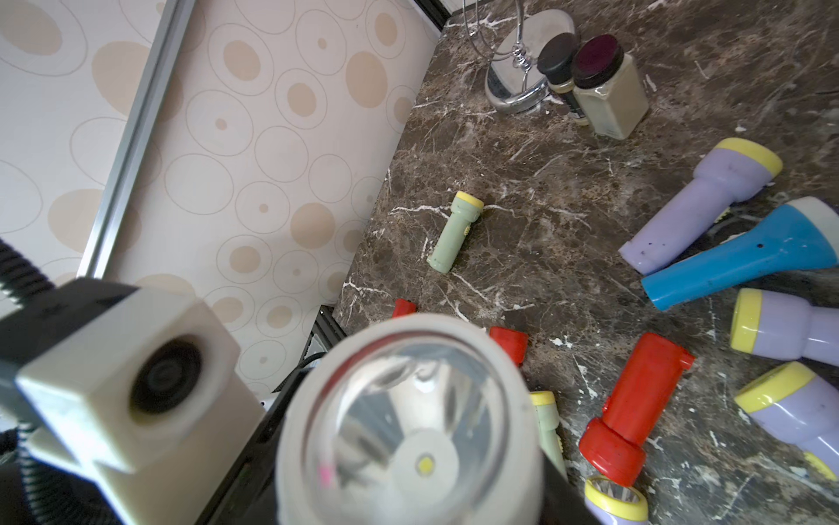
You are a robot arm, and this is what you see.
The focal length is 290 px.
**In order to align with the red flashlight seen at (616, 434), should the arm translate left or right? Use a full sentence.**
Measured against the claw, the red flashlight seen at (616, 434) lies right.

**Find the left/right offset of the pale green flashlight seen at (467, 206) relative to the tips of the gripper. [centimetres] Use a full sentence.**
To line the gripper up with the pale green flashlight seen at (467, 206), it needs to move 7.1 cm to the right.

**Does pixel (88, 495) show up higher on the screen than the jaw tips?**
No.

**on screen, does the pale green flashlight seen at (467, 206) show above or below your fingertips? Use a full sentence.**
In the camera image, the pale green flashlight seen at (467, 206) is above the fingertips.

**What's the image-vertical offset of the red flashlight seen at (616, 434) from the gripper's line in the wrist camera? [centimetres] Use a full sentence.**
In the tool frame, the red flashlight seen at (616, 434)'s up/down displacement from the approach line is 15.1 cm down.

